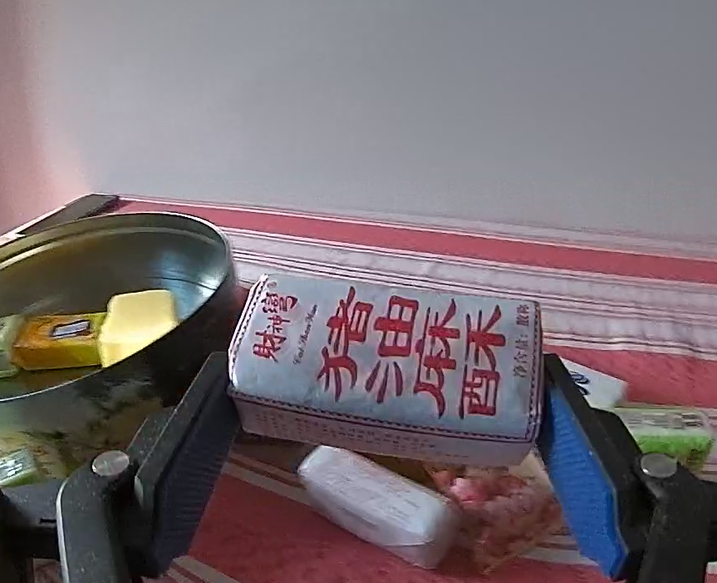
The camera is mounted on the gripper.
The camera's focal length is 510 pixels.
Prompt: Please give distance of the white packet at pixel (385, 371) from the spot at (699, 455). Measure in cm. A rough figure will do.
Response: About 16 cm

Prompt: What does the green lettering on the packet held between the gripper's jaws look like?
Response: The large lettering on the held packet is red, not green.

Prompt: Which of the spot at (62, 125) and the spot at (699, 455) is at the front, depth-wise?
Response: The spot at (699, 455)

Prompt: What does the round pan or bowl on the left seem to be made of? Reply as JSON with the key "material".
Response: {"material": "metal"}

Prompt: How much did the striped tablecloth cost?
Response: Can't tell from the photo.

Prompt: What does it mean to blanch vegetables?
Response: Boil briefly, then cool in ice water.

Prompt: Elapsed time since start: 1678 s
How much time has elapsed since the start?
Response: 1678 seconds have elapsed since the start.

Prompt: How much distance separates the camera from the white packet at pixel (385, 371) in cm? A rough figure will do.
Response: About 10 cm

